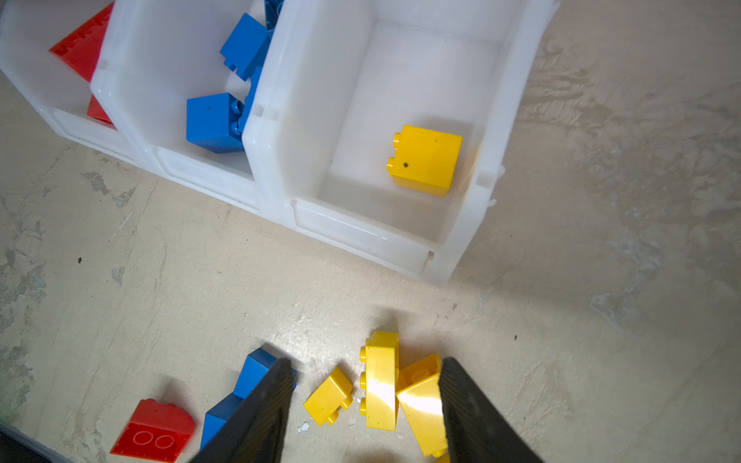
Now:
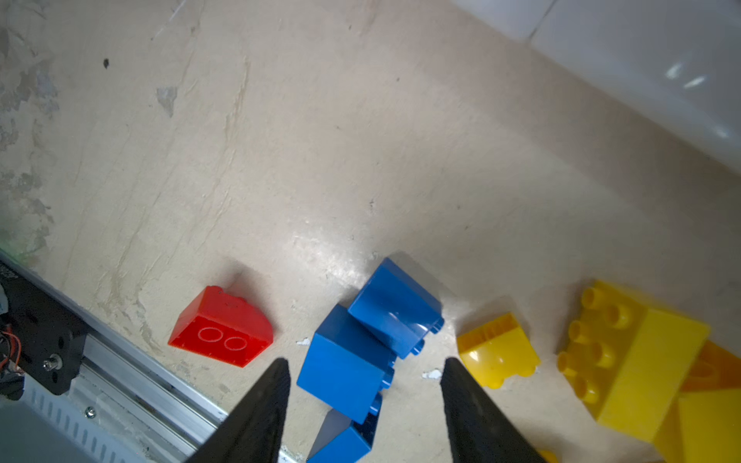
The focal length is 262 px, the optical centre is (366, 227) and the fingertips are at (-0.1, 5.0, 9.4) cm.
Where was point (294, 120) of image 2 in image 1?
[194, 272]
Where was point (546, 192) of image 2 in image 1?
[334, 285]
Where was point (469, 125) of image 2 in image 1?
[287, 257]
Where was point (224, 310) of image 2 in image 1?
[153, 415]
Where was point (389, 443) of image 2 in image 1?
out of view
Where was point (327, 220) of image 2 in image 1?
[221, 331]
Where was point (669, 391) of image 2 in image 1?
[391, 392]
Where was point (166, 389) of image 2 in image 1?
out of view
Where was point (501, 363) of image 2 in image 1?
[326, 404]
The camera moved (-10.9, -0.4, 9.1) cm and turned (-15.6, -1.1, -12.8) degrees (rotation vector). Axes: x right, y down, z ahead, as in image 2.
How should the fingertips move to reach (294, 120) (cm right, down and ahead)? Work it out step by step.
Match in image 1: (194, 272)
Lens distortion: small
Without the rotation = (194, 272) rotated by (15.6, 1.1, 12.8) degrees = (202, 162)
Shift in x = 202 − 294 = -92 px
Pixels from centre = 202 − 366 = -164 px
Depth = (focal length × move right − pixels from centre × move ahead) ÷ shift = (262 × (-10.9) − (-164) × 9.1) ÷ (-92) = (-2855.8 − (-1492.4)) ÷ (-92) = -1363.4 ÷ (-92) = 14.8 cm
Right of the camera ≈ -4.1 cm
Down from the camera ≈ -5.8 cm
Offset = (right, down, depth) − fingertips = (-4.1, -5.8, 14.8) − (-0.1, 5.0, 9.4) = (-4.0, -10.8, 5.4) cm
Would closing now pinch that exact spot? no
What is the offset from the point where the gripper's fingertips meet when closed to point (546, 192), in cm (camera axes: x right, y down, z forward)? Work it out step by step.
Match in image 1: (334, 285)
Lens distortion: small
Without the rotation = (334, 285) rotated by (15.6, 1.1, 12.8) degrees = (336, 206)
Shift in x = 336 − 546 = -210 px
Pixels from centre = 336 − 366 = -30 px
Depth = (focal length × move right − pixels from centre × move ahead) ÷ shift = (262 × (-10.9) − (-30) × 9.1) ÷ (-210) = (-2855.8 − (-273)) ÷ (-210) = -2582.8 ÷ (-210) = 12.3 cm
Right of the camera = (x − centre x) × depth ÷ focal length = (546 − 366) × 12.3 ÷ 262 = 8.5 cm
Down from the camera = (y − centre y) × depth ÷ focal length = (192 − 227) × 12.3 ÷ 262 = -1.6 cm
Offset = (right, down, depth) − fingertips = (8.5, -1.6, 12.3) − (-0.1, 5.0, 9.4) = (8.6, -6.6, 2.9) cm
Would closing now pinch that exact spot? no
